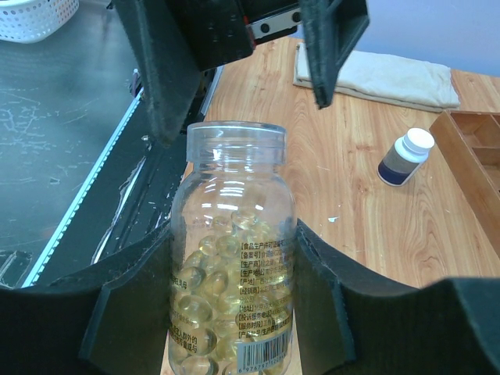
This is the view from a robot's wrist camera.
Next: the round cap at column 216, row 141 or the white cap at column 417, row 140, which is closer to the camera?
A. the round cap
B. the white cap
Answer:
A
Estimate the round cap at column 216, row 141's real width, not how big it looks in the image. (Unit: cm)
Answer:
1.4cm
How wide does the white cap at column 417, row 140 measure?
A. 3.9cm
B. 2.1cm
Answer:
A
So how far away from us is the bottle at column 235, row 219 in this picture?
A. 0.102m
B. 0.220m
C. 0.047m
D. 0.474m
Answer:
A
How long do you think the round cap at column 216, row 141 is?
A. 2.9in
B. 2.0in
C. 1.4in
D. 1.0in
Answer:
C
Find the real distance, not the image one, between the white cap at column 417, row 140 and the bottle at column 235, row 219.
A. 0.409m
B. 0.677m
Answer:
A
